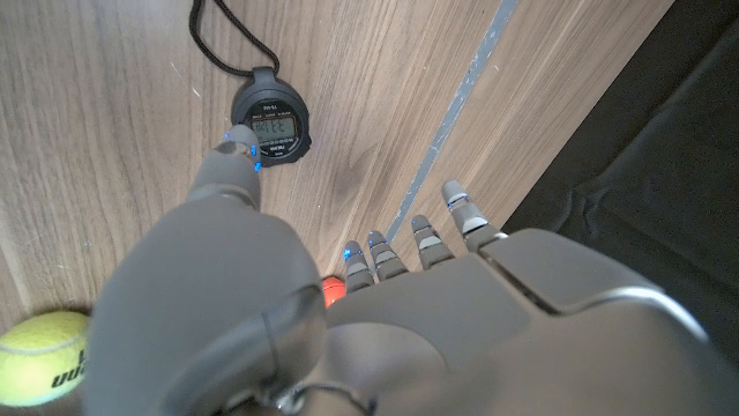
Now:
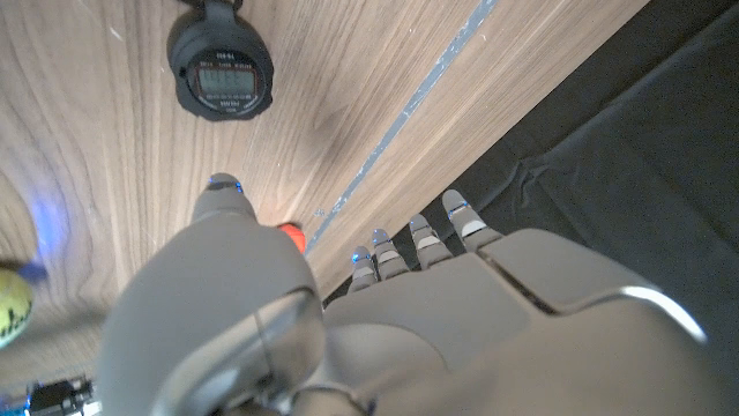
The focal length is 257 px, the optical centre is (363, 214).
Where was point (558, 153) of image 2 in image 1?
[615, 170]
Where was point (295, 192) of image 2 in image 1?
[335, 238]
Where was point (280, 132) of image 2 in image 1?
[318, 172]
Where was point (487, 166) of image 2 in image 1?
[537, 203]
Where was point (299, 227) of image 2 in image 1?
[343, 279]
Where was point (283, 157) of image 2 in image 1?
[322, 198]
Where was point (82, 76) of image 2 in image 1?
[170, 128]
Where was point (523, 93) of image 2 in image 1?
[554, 120]
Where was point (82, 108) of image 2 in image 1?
[167, 154]
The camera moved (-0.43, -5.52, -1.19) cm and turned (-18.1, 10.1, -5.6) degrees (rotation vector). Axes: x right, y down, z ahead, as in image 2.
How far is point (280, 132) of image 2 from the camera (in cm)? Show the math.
In image 1: (318, 172)
Lens distortion: small
Without the rotation = (318, 172) rotated by (18.1, -10.1, 5.6) degrees = (270, 68)
Disparity in y = 68 - 132 = -64 px
Pixels from centre = 68 - 214 = -146 px
Depth = (focal length * move down - pixels from centre * move ahead) / disparity = (257 * (-5.52) - (-146) * (-1.19)) / (-64) = (-1418.64 - 173.74) / (-64) = -1592.38 / (-64) = 24.9 cm
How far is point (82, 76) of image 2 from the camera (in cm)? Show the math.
In image 1: (170, 128)
Lens distortion: small, but non-square pixels can throw off triangulation
Depth ~ 14.8 cm
